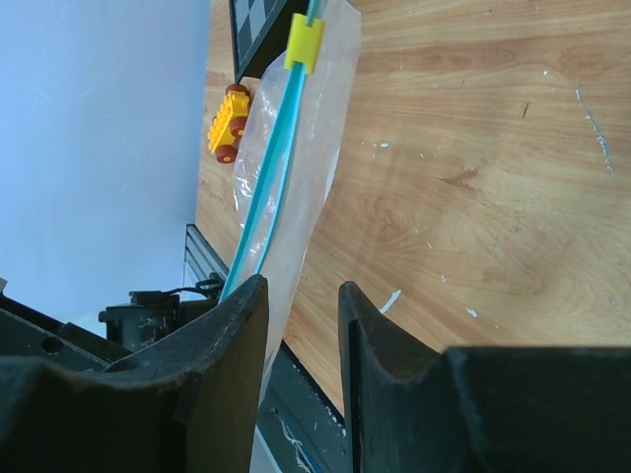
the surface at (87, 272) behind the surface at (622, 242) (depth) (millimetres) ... 599
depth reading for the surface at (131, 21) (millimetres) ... 669
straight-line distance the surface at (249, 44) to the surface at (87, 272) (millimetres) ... 551
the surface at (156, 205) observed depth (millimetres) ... 773
